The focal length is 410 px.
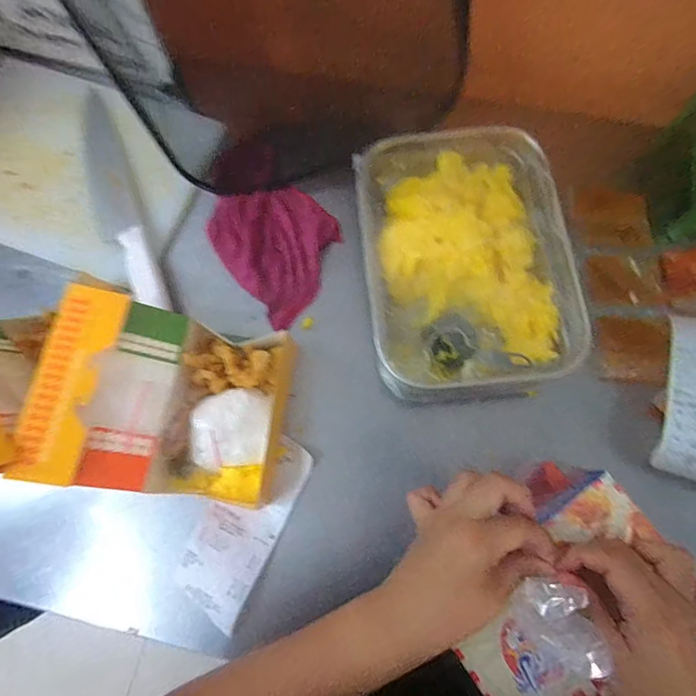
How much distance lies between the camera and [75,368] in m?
0.364

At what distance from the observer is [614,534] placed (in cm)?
30.4

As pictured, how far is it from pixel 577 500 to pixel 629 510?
0.122 ft

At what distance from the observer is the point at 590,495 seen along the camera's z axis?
314mm

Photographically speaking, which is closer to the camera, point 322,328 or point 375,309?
point 375,309

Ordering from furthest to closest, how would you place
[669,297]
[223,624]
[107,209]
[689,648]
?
[107,209]
[669,297]
[223,624]
[689,648]

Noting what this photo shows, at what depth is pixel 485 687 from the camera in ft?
0.935

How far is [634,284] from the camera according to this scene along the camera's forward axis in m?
0.463

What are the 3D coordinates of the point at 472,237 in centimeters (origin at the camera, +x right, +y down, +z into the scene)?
(13.3, -11.8, 44.2)

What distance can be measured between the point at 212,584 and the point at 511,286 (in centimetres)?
43.3

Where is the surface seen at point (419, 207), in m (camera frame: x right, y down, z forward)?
(0.080, -0.157, 0.460)

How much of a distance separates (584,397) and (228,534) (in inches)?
16.32

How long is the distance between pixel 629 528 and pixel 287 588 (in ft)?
0.999

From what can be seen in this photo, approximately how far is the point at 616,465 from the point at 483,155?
0.386 meters

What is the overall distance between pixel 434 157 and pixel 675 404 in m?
0.360

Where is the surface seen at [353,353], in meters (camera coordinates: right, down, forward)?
(0.007, 0.006, 0.474)

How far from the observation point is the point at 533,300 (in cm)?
44.0

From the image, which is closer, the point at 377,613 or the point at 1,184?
the point at 377,613

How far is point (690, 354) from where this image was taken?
400mm

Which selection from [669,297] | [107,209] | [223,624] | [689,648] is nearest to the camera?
[689,648]

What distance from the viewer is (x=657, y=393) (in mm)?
418

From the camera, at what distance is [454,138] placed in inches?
18.66

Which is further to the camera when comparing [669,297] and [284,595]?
[669,297]
